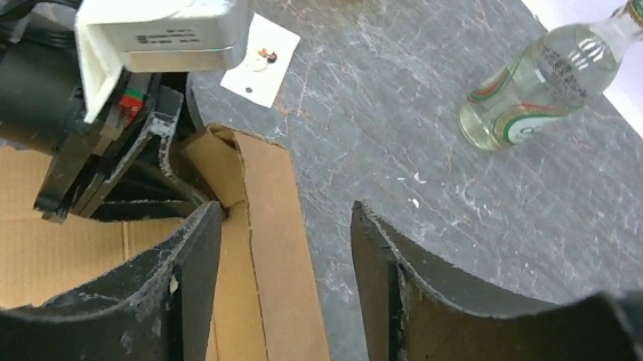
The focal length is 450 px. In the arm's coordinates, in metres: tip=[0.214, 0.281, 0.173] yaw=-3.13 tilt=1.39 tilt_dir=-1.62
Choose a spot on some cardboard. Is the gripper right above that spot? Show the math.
Cardboard: at (5, 257)
Spot straight below the gripper: (200, 304)
Offset right in the image: about -0.114 m
Offset up in the image: about 0.018 m
Image right, in the arm's axes = (cos(yaw), sin(yaw)) = (cos(-3.13), sin(-3.13)) = (-1.000, -0.012)
Image up, in the arm's axes = (-sin(yaw), cos(yaw)) = (0.012, -1.000)
Move = offset right * image right + offset up * image up = -0.114 * (-1.000, -0.012) + 0.018 * (0.012, -1.000) = (0.114, -0.017) m
Goal = tip + move = (0.214, 0.281) + (0.114, -0.017) = (0.328, 0.264) m
Length of the move = sqrt(0.114^2 + (-0.017)^2) = 0.115 m
Lined up (within 0.02 m)? 0.115 >= 0.02, so no
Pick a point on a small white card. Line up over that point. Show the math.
Small white card: at (256, 79)
Spot straight below the gripper: (200, 304)
Offset right in the image: about 0.030 m
Offset up in the image: about 0.181 m
Image right, in the arm's axes = (cos(yaw), sin(yaw)) = (cos(-3.13), sin(-3.13)) = (-1.000, -0.012)
Image up, in the arm's axes = (-sin(yaw), cos(yaw)) = (0.012, -1.000)
Move = offset right * image right + offset up * image up = 0.030 * (-1.000, -0.012) + 0.181 * (0.012, -1.000) = (-0.028, -0.181) m
Goal = tip + move = (0.214, 0.281) + (-0.028, -0.181) = (0.186, 0.100) m
Length of the move = sqrt((-0.028)^2 + (-0.181)^2) = 0.183 m
Lined up to begin with (within 0.02 m)? 0.183 >= 0.02, so no
